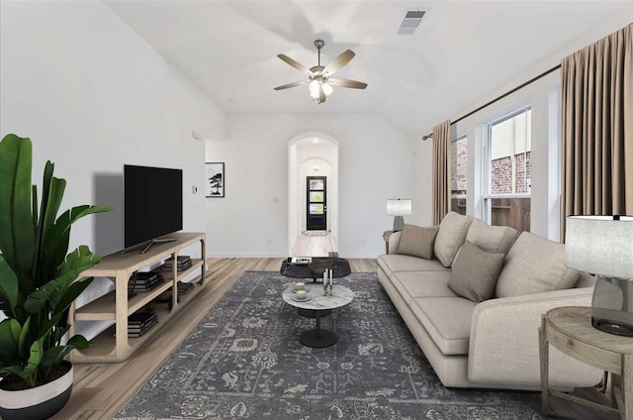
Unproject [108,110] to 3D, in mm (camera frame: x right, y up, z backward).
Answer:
(-1852, 884, -2828)

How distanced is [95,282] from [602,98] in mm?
4142

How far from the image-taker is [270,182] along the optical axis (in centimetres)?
623

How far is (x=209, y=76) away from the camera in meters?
4.28

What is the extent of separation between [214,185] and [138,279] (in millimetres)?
3749

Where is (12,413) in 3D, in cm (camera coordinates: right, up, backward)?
(-155, -103, -162)

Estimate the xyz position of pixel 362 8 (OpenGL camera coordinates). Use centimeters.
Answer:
(39, 170, -268)

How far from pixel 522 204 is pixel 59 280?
13.3 ft

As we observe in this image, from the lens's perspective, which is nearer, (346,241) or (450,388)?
(450,388)

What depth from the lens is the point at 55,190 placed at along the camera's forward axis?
1.73m

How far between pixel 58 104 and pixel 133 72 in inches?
40.6

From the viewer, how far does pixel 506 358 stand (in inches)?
69.8

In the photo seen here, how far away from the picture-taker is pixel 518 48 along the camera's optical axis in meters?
2.89

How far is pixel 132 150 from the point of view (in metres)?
3.16

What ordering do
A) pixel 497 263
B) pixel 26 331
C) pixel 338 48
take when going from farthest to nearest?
pixel 338 48 > pixel 497 263 > pixel 26 331

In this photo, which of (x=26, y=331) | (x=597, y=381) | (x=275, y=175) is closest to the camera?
(x=26, y=331)

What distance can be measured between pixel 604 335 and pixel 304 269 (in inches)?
96.7

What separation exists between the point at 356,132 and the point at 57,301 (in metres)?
5.39

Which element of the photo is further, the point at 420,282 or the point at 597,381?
the point at 420,282

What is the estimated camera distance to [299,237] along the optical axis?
1022 cm

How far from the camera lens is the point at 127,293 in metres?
2.33

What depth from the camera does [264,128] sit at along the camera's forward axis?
6199mm

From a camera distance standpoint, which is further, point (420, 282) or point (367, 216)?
point (367, 216)
